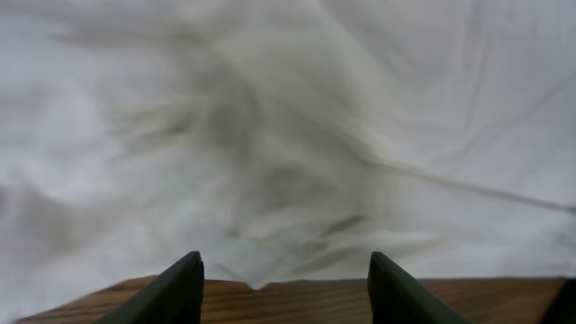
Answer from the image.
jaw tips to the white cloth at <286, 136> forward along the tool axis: 0.08 meters
